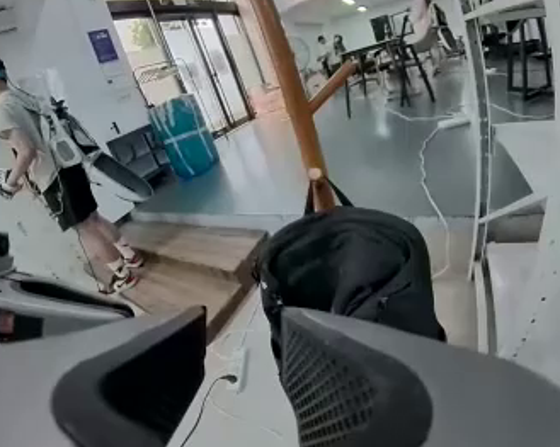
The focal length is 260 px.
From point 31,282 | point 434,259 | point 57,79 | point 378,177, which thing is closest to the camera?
point 31,282

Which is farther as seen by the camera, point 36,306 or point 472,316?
point 472,316

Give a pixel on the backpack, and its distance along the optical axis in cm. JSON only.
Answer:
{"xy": [358, 271], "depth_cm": 36.7}

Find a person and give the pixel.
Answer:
(36,167)

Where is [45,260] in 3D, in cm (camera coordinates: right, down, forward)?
(-219.0, 43.2, 185.0)

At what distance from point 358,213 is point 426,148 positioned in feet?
4.933

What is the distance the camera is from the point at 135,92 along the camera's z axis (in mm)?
2768

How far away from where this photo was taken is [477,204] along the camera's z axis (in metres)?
0.839

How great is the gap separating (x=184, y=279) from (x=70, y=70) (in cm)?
280.4

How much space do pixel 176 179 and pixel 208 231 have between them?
1.487m

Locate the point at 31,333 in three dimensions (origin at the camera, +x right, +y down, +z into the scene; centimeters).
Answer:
(-14.4, 7.3, 10.8)

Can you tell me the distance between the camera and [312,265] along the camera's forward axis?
0.427m

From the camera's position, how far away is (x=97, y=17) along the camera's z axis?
216.9cm

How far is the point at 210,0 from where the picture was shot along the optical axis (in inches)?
145.08

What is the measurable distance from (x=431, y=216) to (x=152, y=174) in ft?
9.969

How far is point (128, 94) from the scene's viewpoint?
8.802 feet

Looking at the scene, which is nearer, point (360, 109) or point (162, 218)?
point (162, 218)

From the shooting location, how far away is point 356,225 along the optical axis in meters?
0.362

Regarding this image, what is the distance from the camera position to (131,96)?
2.726 meters
